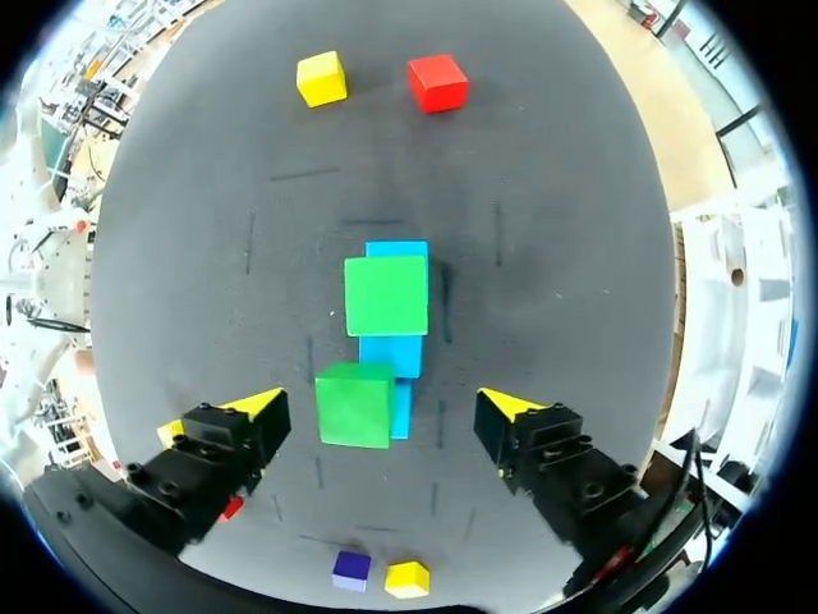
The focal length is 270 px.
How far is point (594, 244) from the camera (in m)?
0.144
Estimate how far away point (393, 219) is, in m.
0.158
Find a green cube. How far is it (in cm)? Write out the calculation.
Position in the image: (385, 288)
Edge pixels: (345, 297), (427, 295)
Span in pixels = sqrt((427 - 345)**2 + (297 - 295)**2) = 82 px
Actual span ~ 3.0 cm
Depth = focal length * actual span / span in pixels = 270 * 3.0 / 82 = 9.9 cm
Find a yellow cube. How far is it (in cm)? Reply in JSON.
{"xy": [320, 79], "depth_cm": 13.5}
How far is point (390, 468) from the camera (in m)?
0.158
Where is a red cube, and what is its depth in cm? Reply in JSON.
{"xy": [439, 83], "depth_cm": 12.6}
